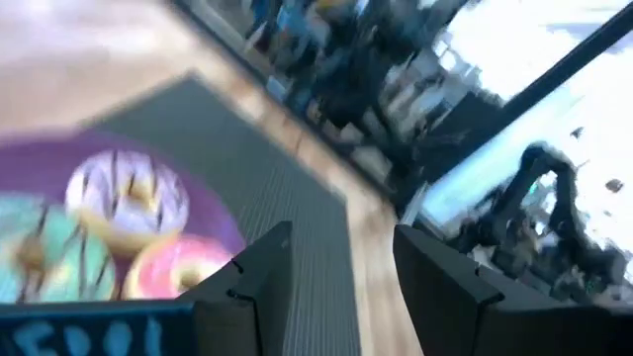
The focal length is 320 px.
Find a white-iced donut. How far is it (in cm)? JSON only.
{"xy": [126, 194], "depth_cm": 19.2}
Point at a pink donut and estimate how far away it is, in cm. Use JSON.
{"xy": [176, 262], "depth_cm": 19.0}
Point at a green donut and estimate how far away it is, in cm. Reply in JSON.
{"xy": [55, 260], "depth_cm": 14.2}
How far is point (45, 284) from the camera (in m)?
0.13
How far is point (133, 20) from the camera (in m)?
0.38
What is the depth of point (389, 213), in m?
0.58
